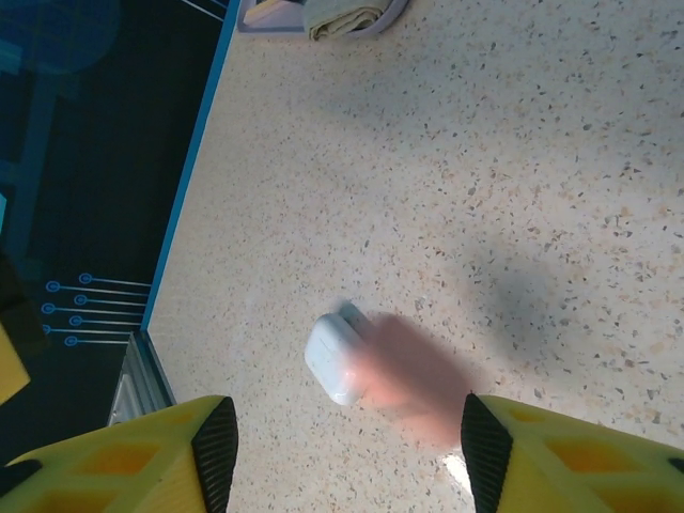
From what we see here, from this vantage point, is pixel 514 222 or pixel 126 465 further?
pixel 514 222

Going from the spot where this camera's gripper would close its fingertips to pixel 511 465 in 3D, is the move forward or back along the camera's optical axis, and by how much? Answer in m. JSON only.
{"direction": "back", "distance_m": 0.025}

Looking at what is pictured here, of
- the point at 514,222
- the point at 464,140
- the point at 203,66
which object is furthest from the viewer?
the point at 203,66

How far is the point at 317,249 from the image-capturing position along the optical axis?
1.103 feet

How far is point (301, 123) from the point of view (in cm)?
38.3

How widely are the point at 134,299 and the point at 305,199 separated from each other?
0.474 meters

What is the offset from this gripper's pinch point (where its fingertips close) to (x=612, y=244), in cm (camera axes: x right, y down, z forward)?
(11.3, -4.2, 8.3)

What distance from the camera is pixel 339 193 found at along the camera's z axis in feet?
1.068

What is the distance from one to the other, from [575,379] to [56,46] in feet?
2.154

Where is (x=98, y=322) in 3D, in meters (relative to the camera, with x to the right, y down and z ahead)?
(-0.397, 0.100, 0.674)

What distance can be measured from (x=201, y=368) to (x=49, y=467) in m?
0.438

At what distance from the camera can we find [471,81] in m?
0.244

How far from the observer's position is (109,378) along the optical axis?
72.0cm

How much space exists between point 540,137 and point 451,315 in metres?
0.103

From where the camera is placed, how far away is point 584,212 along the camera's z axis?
0.187 metres

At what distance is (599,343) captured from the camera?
0.175 m

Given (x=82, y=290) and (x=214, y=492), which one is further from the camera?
(x=82, y=290)

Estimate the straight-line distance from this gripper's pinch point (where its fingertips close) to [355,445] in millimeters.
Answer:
200

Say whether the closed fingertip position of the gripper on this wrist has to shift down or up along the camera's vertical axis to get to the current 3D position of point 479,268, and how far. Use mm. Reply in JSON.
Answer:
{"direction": "up", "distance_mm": 30}

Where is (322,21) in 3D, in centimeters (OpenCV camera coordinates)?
(-1.6, -17.6, 30.6)

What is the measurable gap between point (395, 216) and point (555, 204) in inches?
4.03

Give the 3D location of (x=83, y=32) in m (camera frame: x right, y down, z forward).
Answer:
(-0.332, -0.292, 0.529)

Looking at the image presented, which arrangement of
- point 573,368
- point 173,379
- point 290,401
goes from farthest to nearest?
point 173,379 → point 290,401 → point 573,368

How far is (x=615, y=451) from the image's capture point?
0.065m

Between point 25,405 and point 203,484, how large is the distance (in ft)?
2.562

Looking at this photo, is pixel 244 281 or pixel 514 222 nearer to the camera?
pixel 514 222

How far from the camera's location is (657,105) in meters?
0.171
